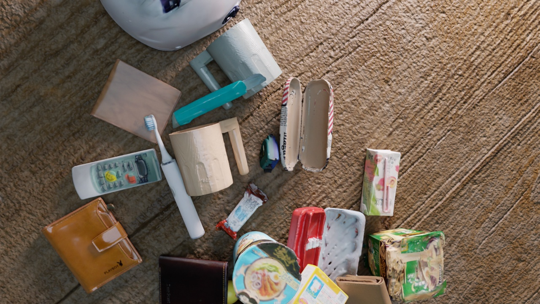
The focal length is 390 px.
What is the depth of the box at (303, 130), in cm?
66.6
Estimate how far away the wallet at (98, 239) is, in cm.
63.7
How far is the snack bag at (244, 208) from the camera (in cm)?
68.3
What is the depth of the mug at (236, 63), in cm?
63.9
